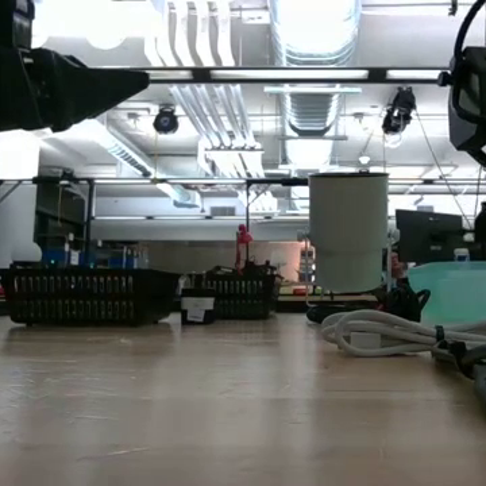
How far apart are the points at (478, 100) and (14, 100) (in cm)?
32.9
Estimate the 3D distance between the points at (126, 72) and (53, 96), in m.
0.063
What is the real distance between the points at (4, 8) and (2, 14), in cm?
0.5
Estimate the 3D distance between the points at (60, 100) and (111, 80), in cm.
4.7
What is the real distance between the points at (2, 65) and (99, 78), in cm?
7.9
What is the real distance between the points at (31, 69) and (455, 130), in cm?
33.4
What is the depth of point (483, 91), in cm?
31.4
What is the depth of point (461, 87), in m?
0.344
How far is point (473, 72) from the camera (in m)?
0.324
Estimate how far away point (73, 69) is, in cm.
35.9
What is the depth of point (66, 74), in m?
0.361
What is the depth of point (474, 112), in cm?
31.9
